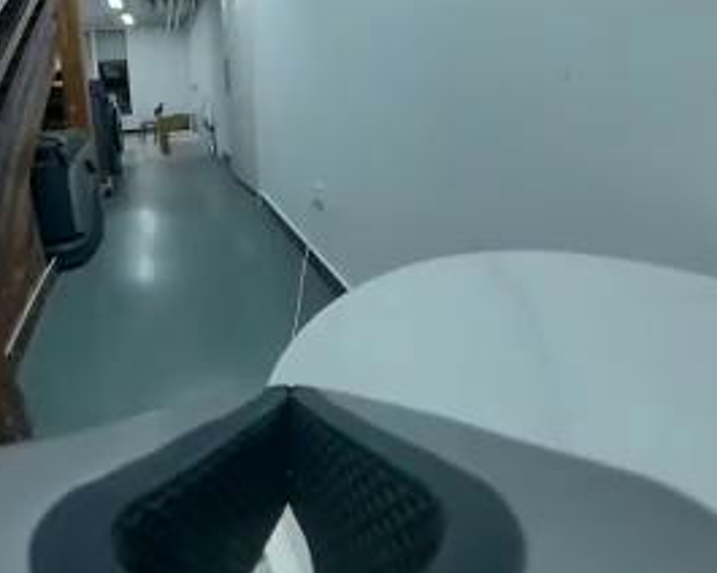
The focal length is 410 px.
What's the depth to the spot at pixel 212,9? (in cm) 330.9 centimetres
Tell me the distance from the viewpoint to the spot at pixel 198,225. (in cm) 257.5 centimetres
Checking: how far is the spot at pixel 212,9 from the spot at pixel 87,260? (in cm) 297.0 centimetres
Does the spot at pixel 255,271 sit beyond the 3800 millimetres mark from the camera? no
